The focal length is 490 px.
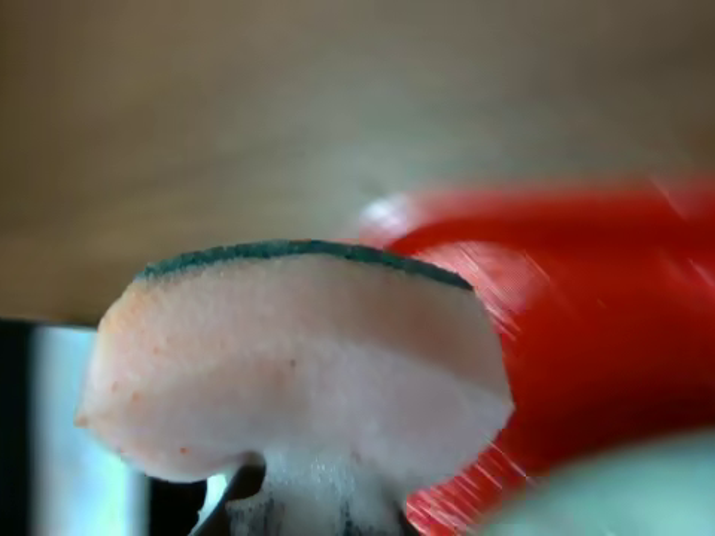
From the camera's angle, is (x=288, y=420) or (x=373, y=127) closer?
(x=288, y=420)

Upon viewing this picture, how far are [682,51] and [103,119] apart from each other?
279mm

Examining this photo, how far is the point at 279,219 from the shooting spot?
19.0 cm

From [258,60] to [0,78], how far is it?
12.99 inches

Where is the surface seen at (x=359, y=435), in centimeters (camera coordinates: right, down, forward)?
(0.0, 2.6, 7.6)

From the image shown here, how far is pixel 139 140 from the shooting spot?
252mm

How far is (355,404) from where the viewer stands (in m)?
0.075

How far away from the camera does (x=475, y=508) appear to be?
13.7 centimetres

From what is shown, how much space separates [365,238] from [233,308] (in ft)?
0.312

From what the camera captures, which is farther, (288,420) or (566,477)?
(566,477)

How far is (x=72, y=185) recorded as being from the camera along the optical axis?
0.970ft

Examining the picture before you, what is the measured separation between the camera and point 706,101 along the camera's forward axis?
0.382ft

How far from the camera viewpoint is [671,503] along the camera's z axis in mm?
113

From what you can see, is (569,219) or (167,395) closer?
(167,395)

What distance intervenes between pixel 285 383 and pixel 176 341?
19 mm

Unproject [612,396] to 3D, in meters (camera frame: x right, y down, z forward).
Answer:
(0.061, 0.031, 0.121)

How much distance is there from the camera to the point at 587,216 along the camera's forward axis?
4.96 inches

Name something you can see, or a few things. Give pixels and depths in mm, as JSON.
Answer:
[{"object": "sponge", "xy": [297, 372], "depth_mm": 73}]
